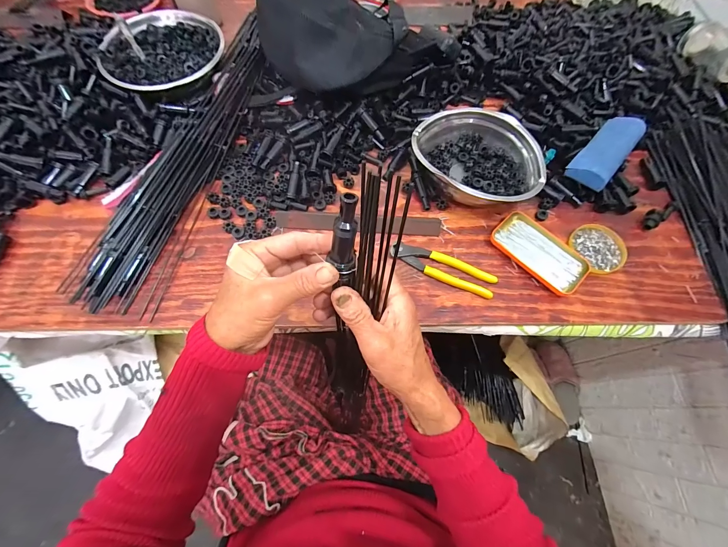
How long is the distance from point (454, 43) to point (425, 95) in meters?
0.101

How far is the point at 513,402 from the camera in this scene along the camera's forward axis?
40.68 inches

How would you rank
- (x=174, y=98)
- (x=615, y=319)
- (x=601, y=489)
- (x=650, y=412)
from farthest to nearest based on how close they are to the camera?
1. (x=601, y=489)
2. (x=650, y=412)
3. (x=174, y=98)
4. (x=615, y=319)

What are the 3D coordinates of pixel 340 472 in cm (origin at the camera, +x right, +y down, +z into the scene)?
(-3.4, 28.6, 45.6)

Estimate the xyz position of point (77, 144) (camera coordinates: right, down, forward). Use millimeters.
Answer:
(-490, -221, 542)

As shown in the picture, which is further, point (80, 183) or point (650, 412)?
point (650, 412)

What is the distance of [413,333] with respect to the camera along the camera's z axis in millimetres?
273

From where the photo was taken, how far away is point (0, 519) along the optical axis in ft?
3.647

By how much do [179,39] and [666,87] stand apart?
1012mm

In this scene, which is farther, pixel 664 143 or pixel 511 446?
pixel 511 446

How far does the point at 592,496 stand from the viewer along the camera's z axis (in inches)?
41.50

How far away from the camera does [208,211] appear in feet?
1.729

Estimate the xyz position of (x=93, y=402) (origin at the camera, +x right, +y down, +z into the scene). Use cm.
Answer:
(-66.2, 31.6, 77.5)

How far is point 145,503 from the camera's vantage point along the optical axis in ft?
0.881

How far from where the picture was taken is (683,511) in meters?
0.787

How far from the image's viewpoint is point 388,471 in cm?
46.0

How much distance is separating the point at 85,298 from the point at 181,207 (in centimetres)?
18.7

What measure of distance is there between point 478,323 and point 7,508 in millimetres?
1757

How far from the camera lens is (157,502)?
0.894 feet

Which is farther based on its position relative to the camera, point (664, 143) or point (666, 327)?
point (664, 143)

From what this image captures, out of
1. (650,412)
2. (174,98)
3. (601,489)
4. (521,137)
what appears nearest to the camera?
(521,137)

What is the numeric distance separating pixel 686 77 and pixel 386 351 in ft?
2.926

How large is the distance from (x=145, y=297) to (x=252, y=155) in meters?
0.291
